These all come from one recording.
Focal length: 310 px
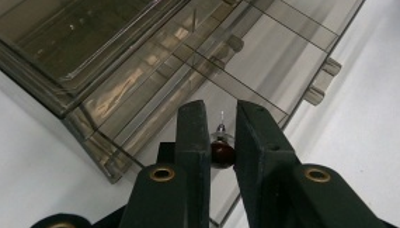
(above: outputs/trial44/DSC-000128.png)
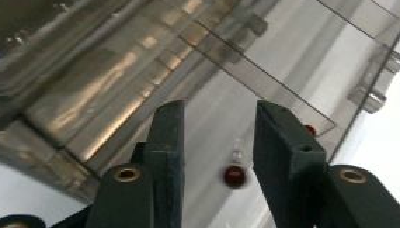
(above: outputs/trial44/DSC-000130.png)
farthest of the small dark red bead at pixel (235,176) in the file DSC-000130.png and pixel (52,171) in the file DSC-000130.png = The small dark red bead at pixel (235,176) in the file DSC-000130.png.
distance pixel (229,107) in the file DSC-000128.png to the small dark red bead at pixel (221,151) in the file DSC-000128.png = 13.5 centimetres.
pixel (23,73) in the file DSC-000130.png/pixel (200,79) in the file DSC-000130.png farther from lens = Pixel (200,79) in the file DSC-000130.png.
